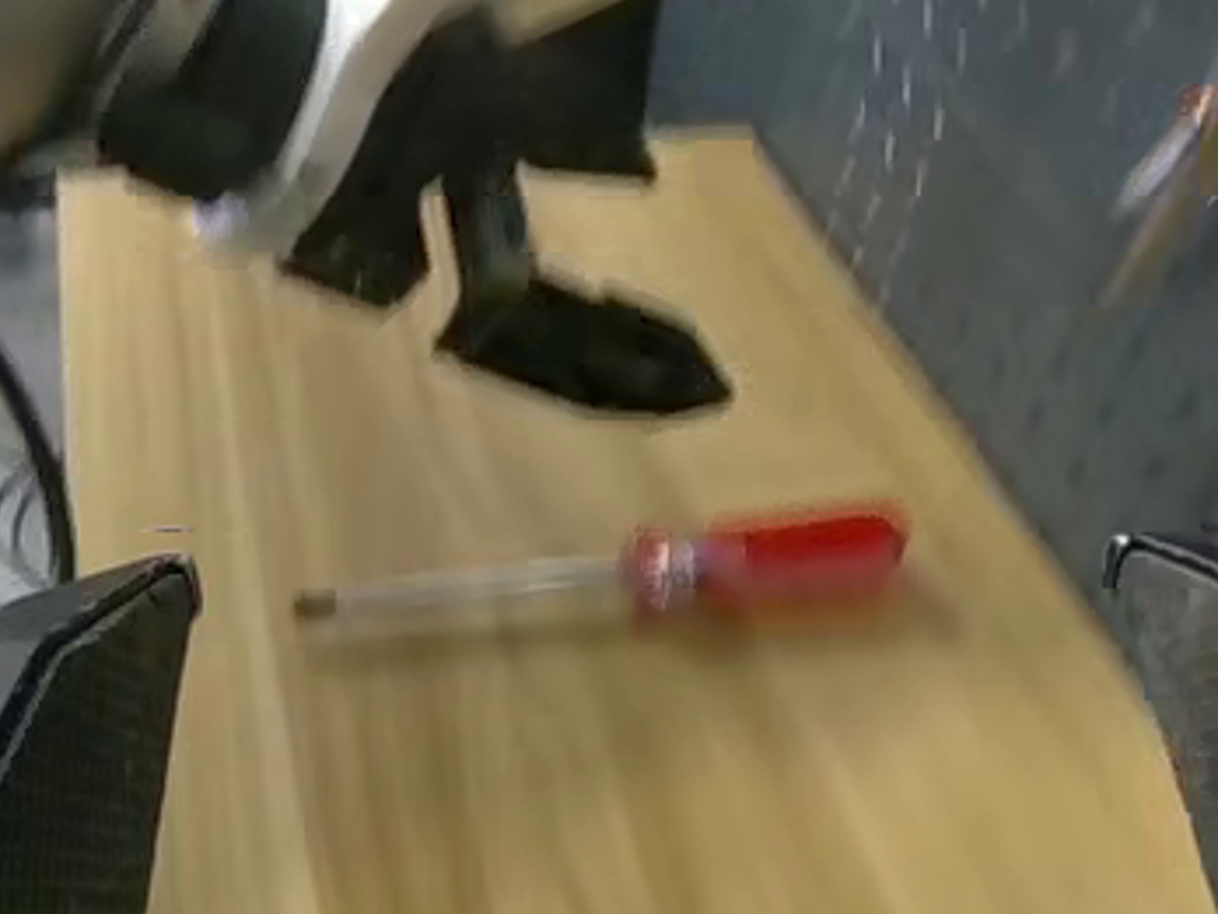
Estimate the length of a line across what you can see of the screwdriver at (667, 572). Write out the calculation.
True span ≈ 17.4 cm
Opposite edges: (295, 614), (904, 546)
Span in pixels = sqrt((904 - 295)^2 + (614 - 546)^2) = 613 px
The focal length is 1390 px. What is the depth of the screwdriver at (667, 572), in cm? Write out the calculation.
Depth = focal length * true span / span in pixels = 1390 * 17.4 / 613 = 39.5 cm
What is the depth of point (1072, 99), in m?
0.361
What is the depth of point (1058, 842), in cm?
34.2
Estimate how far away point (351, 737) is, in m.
0.354
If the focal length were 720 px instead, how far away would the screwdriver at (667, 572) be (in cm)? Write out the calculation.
Depth = focal length * true span / span in pixels = 720 * 17.4 / 613 = 20.4 cm
